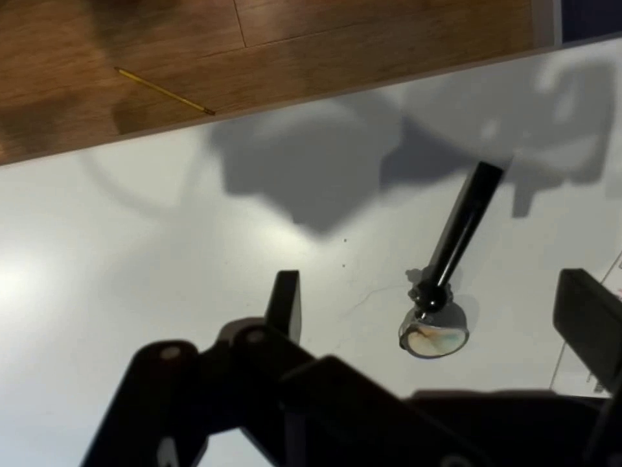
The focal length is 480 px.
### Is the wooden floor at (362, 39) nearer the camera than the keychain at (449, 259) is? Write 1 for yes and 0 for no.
0

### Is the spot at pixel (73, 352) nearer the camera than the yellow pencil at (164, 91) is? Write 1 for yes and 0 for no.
1

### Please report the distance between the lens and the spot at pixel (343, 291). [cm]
21.6

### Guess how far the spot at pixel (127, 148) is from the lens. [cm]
19.3

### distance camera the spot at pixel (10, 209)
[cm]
20.3

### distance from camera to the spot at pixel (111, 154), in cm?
19.4

